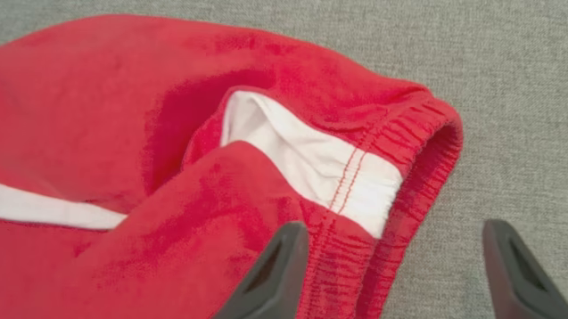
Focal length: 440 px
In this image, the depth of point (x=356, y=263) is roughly 5 in.
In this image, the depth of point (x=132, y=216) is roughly 6 in.
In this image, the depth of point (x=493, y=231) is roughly 4 in.
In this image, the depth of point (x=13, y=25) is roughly 9 in.
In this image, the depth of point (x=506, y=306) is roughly 3 in.
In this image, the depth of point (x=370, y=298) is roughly 6 in.
